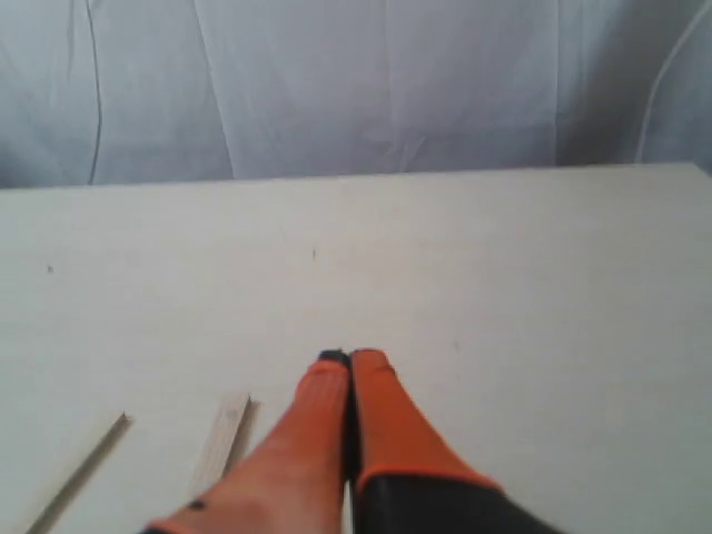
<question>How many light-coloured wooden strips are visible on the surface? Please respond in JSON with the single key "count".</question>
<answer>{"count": 2}</answer>
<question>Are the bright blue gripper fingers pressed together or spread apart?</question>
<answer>They are pressed together, but they are orange, not blue.</answer>
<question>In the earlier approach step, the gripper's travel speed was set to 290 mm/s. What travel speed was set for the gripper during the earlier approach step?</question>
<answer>290 mm/s</answer>
<question>How far is pixel x=645, y=383 from me, looking through this camera? Roughly is fine.</question>
<answer>Around 369 mm.</answer>
<question>How far from pixel x=104, y=67 is the outer strip at x=68, y=470? Roughly is fine.</question>
<answer>The distance is about 580 mm.</answer>
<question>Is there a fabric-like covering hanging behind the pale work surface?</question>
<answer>Yes, there is.</answer>
